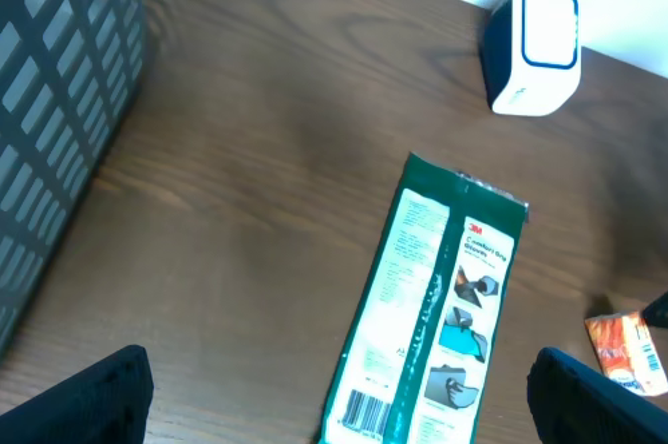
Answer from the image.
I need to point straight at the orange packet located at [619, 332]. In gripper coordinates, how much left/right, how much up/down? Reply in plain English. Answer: To center the orange packet located at [619, 332] on the tool axis, the gripper moves 27 centimetres to the right and 21 centimetres down.
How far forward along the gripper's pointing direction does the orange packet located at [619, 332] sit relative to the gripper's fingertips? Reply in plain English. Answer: The forward distance from the fingertips along the tool axis to the orange packet located at [619, 332] is 25 centimetres.
